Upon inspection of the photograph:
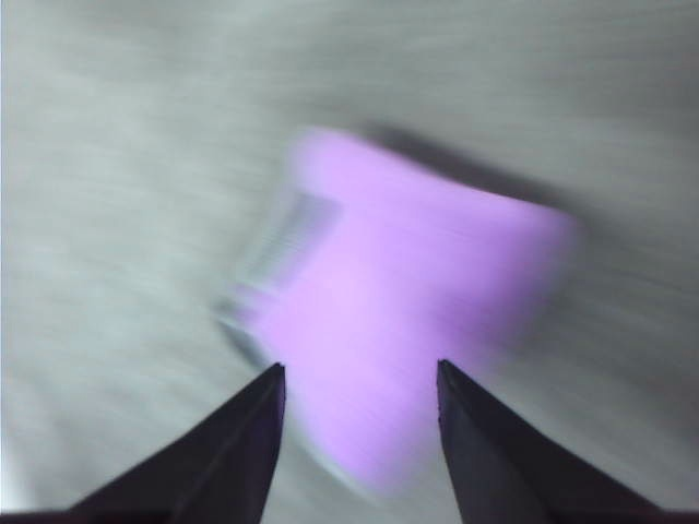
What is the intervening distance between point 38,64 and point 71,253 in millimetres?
208

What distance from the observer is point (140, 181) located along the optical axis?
33.3cm

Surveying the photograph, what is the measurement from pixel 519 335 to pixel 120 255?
0.260 metres

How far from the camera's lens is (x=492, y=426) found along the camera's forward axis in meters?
0.090

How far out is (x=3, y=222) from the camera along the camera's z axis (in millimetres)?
416

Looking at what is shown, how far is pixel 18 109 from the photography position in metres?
0.446

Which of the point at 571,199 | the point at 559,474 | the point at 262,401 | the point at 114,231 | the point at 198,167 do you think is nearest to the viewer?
the point at 559,474

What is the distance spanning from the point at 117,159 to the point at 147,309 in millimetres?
120

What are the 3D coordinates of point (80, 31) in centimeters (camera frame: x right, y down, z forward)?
(-23.4, -19.3, 41.5)

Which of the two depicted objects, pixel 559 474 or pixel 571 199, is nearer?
pixel 559 474

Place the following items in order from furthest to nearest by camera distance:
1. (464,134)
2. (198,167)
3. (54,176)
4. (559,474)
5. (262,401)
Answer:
(54,176) > (198,167) > (464,134) > (262,401) > (559,474)

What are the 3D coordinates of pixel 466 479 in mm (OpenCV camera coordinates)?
(21, 43, 98)

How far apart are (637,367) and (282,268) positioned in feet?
0.507

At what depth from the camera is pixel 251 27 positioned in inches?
12.11

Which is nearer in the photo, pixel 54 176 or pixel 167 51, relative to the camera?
pixel 167 51

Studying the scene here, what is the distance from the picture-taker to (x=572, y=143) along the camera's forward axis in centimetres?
19.7

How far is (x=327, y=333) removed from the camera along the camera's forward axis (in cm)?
21.8

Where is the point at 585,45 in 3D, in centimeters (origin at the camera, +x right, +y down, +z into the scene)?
(9.2, -8.8, 20.2)

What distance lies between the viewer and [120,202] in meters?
0.340

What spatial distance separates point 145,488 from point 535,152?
18.5cm

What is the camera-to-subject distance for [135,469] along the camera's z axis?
7.6 centimetres

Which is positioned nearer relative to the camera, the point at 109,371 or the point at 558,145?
the point at 558,145

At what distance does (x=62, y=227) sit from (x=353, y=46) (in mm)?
257
